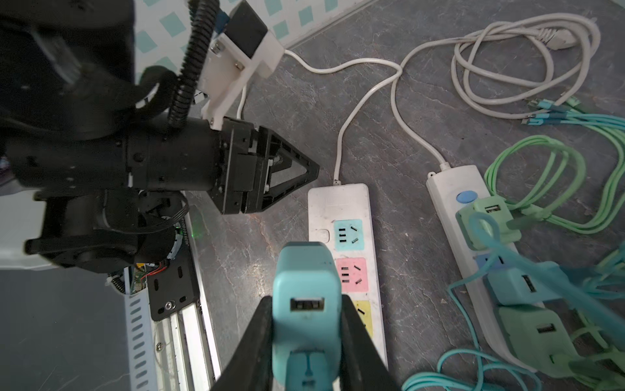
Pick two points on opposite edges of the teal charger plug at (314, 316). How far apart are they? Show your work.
Real span ≈ 2.4 cm
Edges: (272, 316), (340, 316)
Span in pixels = 340 − 272 = 68 px
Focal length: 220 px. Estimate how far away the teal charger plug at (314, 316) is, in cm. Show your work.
Depth = focal length × real span / span in pixels = 220 × 2.4 / 68 = 7.8 cm
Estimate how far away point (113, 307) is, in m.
0.331
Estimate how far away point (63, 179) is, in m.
0.128
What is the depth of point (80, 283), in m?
0.356
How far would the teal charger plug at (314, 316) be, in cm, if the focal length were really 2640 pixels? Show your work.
Depth = focal length × real span / span in pixels = 2640 × 2.4 / 68 = 93.2 cm
